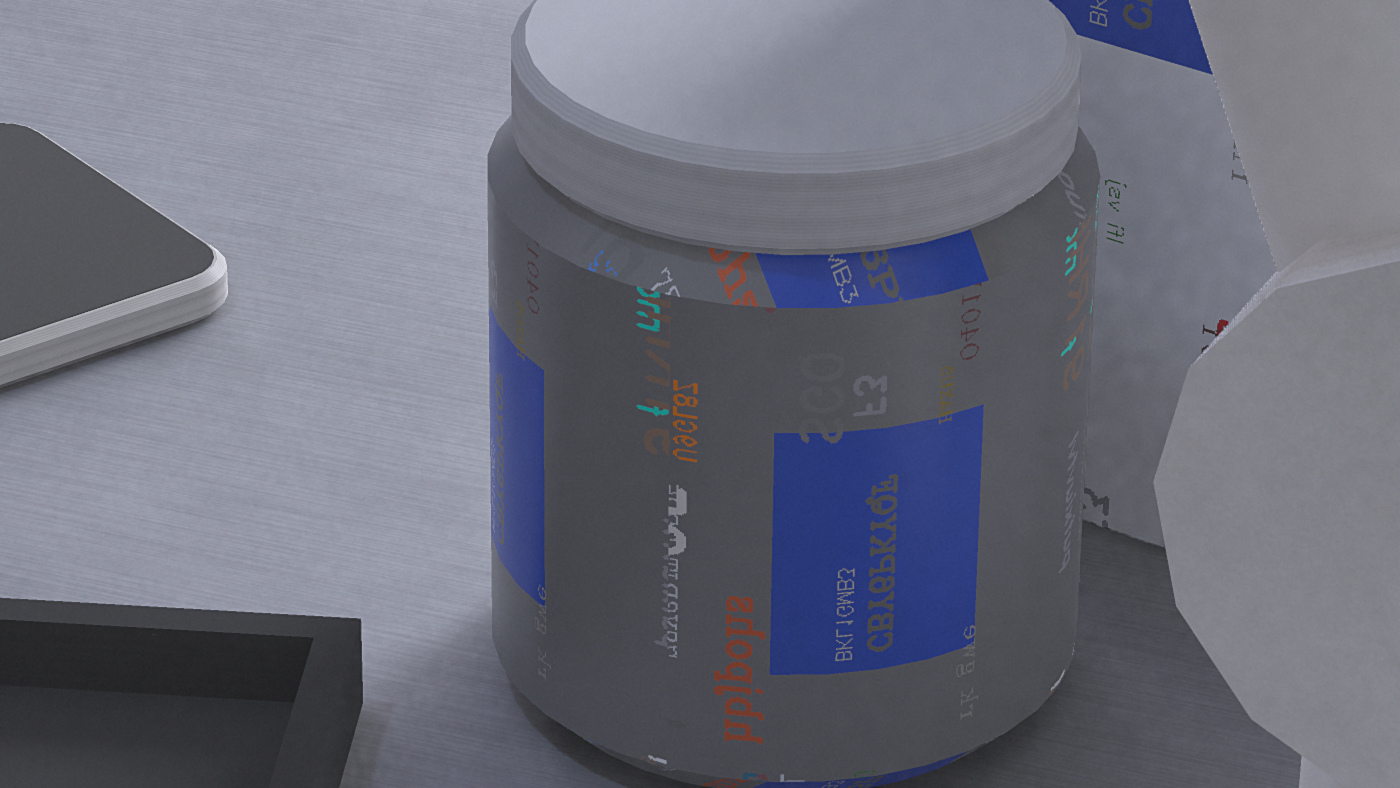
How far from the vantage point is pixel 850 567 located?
0.711 meters

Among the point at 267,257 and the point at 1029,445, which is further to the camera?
the point at 267,257

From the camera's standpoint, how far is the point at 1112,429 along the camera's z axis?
79.0cm

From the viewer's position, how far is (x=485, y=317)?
857mm

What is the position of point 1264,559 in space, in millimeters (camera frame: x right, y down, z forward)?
(62, 18, 578)

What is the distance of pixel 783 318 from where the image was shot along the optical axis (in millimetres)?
691

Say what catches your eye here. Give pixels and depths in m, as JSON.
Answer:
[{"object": "jar", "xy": [789, 379], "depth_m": 0.696}]

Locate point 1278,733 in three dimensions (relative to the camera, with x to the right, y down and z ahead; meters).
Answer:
(0.064, 0.038, 0.587)

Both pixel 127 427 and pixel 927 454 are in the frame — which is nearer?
pixel 927 454

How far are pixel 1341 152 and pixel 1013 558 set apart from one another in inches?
6.64

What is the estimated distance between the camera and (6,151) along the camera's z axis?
89.0 cm

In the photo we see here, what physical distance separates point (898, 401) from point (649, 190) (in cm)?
4.4

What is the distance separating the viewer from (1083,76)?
2.517 feet

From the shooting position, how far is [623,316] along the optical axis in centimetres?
69.9

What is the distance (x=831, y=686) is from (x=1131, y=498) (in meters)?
0.091

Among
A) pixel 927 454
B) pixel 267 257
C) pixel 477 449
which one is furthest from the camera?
pixel 267 257

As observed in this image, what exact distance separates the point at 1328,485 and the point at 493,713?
0.689 feet

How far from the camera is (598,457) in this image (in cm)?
71.2
